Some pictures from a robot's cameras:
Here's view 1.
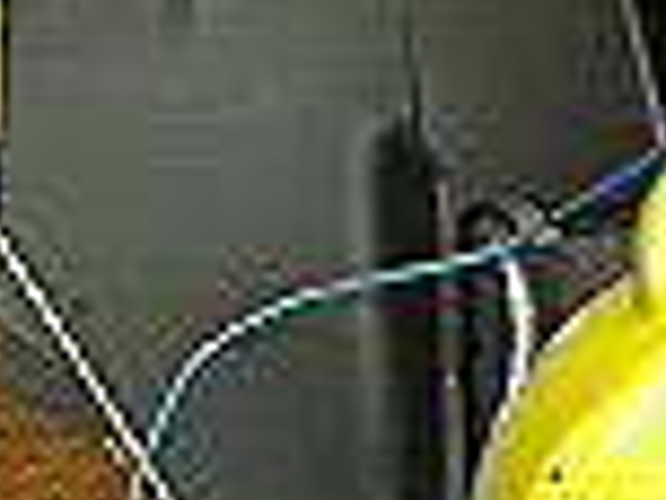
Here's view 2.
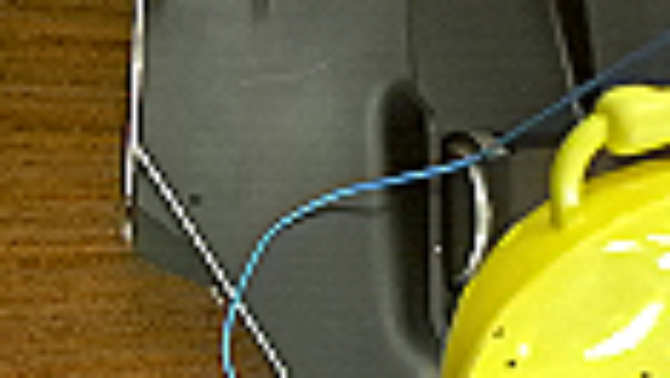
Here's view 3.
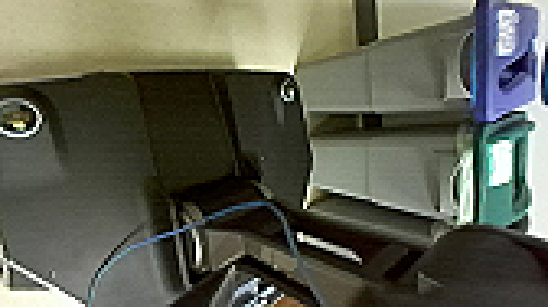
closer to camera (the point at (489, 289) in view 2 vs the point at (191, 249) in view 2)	The point at (489, 289) in view 2.
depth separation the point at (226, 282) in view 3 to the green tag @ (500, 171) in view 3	64 centimetres.
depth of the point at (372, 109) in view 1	44 centimetres.
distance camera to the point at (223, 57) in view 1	43 centimetres.
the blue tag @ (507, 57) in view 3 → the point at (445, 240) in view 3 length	67 centimetres.
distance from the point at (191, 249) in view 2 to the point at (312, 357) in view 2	13 centimetres.
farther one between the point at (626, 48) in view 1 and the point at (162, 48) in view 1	The point at (626, 48) in view 1.
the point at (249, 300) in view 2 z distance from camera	38 centimetres.
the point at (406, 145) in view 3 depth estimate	87 centimetres.
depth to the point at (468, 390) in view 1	38 centimetres.
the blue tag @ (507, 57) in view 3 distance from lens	70 centimetres.
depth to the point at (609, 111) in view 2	12 centimetres.
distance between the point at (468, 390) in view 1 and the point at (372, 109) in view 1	17 centimetres.
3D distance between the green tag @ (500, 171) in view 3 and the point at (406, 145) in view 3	24 centimetres.
